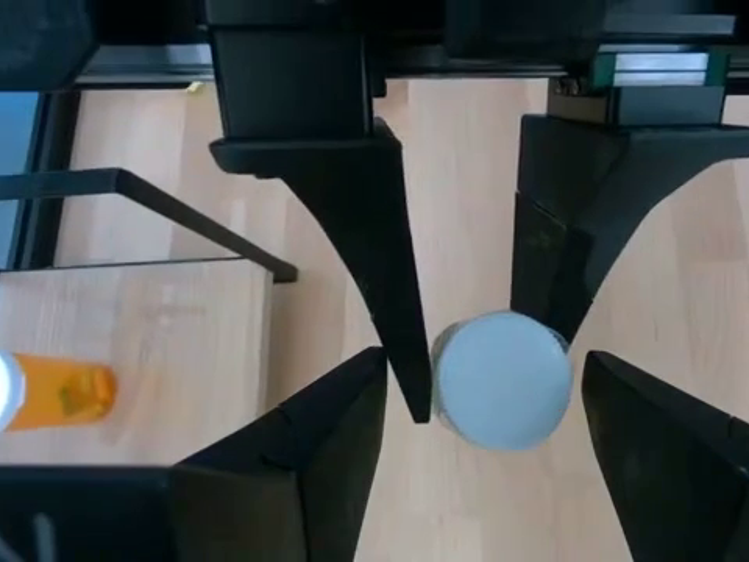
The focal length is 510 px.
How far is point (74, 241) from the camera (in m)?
0.401
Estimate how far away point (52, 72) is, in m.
0.069
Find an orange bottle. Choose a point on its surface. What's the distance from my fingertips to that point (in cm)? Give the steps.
Where the fingertips would meet: pixel (487, 373), depth ~ 11.0 cm
Orange bottle: pixel (11, 391), depth ~ 25.4 cm
Ahead = object depth - fingertip depth = 25.4 - 11.0 = 14.4 cm
Right of the fingertips ~ -22.8 cm
Down from the fingertips ~ 3.5 cm
Straight-line distance = sqrt(ahead**2 + right**2 + down**2) = sqrt(14.4**2 + (-22.8)**2 + 3.5**2) = 27.2 cm
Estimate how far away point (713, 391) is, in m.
0.326
